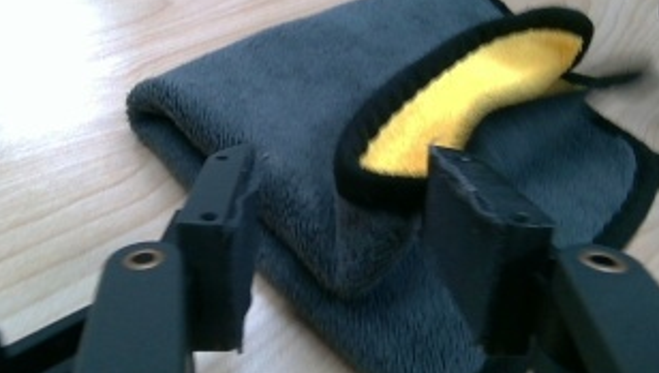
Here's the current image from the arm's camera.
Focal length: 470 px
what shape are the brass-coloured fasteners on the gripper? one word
Round
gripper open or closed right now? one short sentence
The gripper is open.
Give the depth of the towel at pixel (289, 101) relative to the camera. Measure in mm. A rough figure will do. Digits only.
167
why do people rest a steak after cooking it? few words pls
So it keeps more juice
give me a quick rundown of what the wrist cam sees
A dark grey plush cloth with black edging lies folded on a light wood-grain surface, with part of its yellow underside turned up. Two black gripper fingers are in the foreground, on either side of a raised fold of the cloth.
